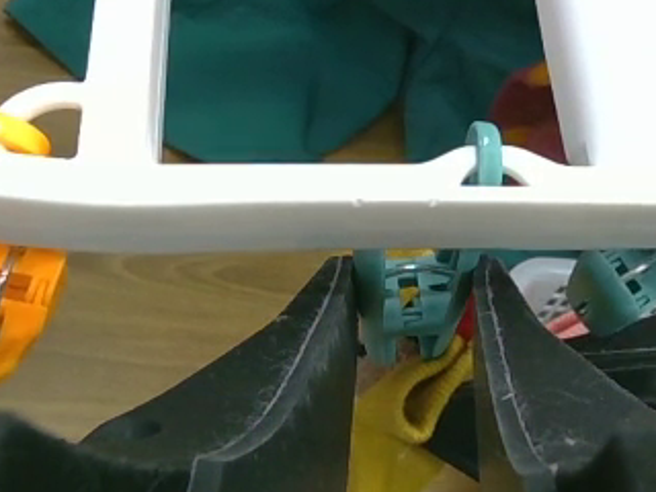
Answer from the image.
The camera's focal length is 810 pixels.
distance from camera to the point at (380, 99) in millimeters? Reply in plain English. -> The point at (380, 99) sits 600 millimetres from the camera.
distance from camera to the point at (101, 150) in millimeters? Reply in plain English. -> The point at (101, 150) sits 105 millimetres from the camera.
distance from camera to the point at (177, 126) in millimeters? Reply in plain English. -> The point at (177, 126) sits 573 millimetres from the camera.
distance from camera to the point at (607, 46) in millimeters? Reply in plain English. -> The point at (607, 46) sits 122 millimetres from the camera.
distance from camera to the point at (27, 404) in millimeters? Reply in plain English. -> The point at (27, 404) sits 490 millimetres from the camera.
distance from camera to the point at (253, 167) in millimeters? Reply in plain English. -> The point at (253, 167) sits 102 millimetres from the camera.
how far away is the point at (253, 167) from the point at (27, 404)
Answer in millimeters. Reply in plain English. -> A straight line from the point at (27, 404) to the point at (253, 167) would be 430 millimetres long.
